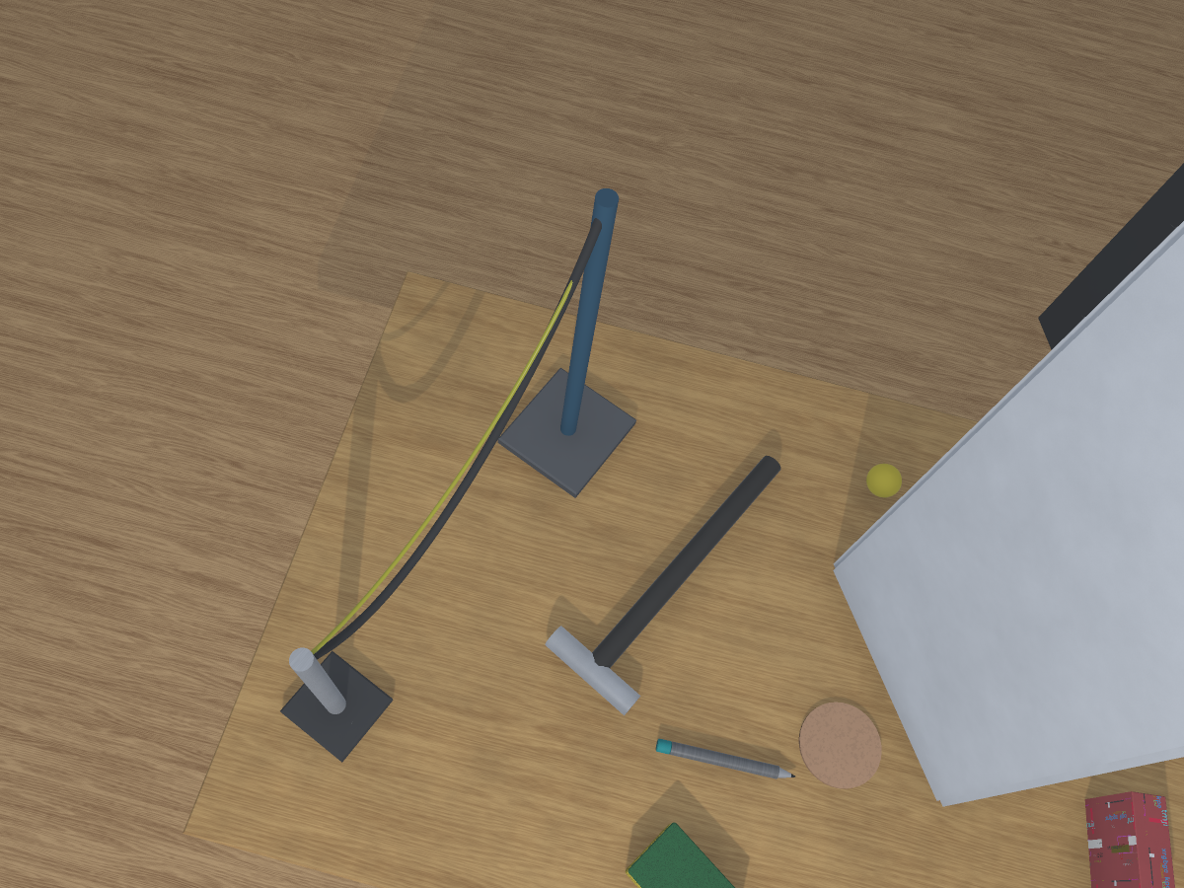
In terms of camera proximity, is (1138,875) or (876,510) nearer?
(1138,875)

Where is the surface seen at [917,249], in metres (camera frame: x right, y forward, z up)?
(0.788, 2.413, 0.473)

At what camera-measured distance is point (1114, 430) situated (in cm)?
65.0

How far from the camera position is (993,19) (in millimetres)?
2774

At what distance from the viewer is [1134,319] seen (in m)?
0.61

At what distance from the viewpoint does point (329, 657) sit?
40.18 inches

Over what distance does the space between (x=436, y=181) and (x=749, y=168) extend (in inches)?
30.29

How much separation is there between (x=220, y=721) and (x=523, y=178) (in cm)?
138.1

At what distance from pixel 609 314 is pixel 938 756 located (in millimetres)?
1425

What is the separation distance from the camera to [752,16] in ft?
8.82

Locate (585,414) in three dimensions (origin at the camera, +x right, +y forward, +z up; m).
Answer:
(-0.007, 1.164, 0.034)

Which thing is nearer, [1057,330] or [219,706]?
[1057,330]

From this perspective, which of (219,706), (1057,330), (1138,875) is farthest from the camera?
(219,706)

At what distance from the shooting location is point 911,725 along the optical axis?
1043 millimetres

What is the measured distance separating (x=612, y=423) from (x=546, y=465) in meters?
0.09

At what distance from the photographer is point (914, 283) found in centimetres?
236.9

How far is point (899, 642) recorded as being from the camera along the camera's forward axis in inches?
40.14
